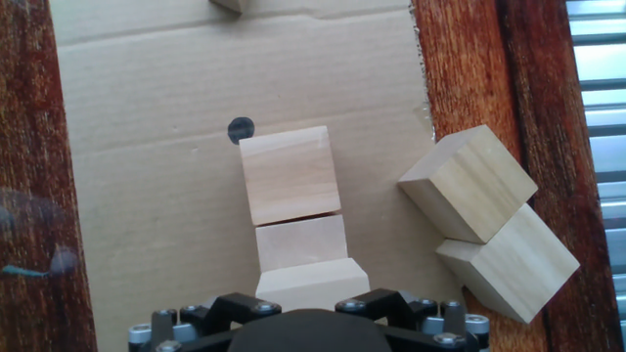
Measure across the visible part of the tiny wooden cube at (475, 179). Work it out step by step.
True size ≈ 7.6 cm
Edge pixels: (432, 220), (507, 151)
Size in pixels = √((507 − 432)² + (220 − 151)²) = 102 px
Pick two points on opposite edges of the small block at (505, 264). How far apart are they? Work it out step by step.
True size ≈ 7.8 cm
Edge pixels: (473, 294), (547, 227)
Size in pixels = √((547 − 473)² + (294 − 227)²) = 100 px
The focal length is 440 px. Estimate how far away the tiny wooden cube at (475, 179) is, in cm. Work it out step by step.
Distance from the camera = focal length × true size ÷ size in pixels = 440 × 7.6 ÷ 102 = 32.8 cm
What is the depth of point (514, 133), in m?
0.375
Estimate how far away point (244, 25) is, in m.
0.358
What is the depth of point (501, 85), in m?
0.376
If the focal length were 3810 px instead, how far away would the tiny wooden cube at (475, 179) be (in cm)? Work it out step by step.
Distance from the camera = focal length × true size ÷ size in pixels = 3810 × 7.6 ÷ 102 = 283.9 cm
